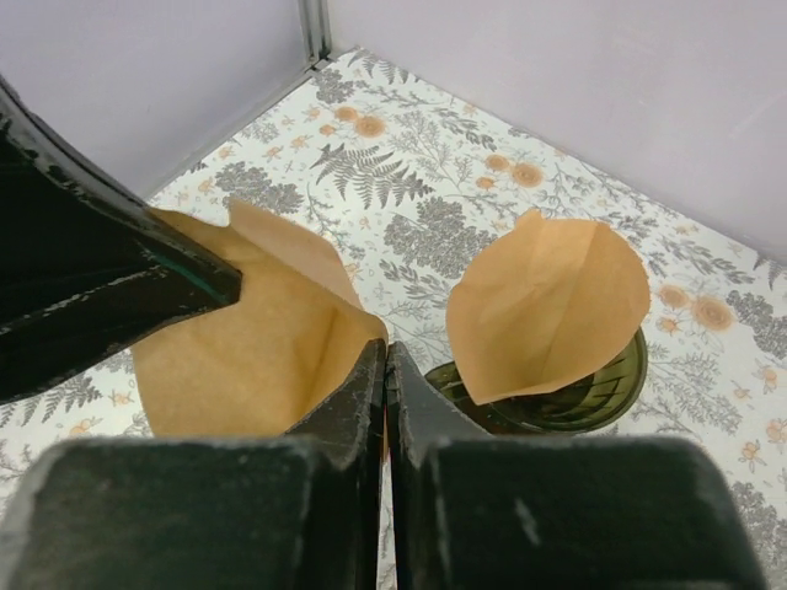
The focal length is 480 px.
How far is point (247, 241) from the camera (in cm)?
15.8
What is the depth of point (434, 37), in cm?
63.1
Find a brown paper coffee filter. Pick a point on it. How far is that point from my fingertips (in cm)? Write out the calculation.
Where the fingertips would meet: pixel (384, 353), depth ≈ 14.9 cm
Brown paper coffee filter: pixel (553, 300), depth ≈ 29.2 cm
Ahead = object depth - fingertip depth = 29.2 - 14.9 = 14.3 cm
Right of the fingertips ≈ 10.1 cm
Down from the fingertips ≈ -1.5 cm
Total distance = sqrt(ahead^2 + right^2 + down^2) = sqrt(14.3^2 + 10.1^2 + (-1.5)^2) = 17.6 cm
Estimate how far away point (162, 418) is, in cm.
16.4
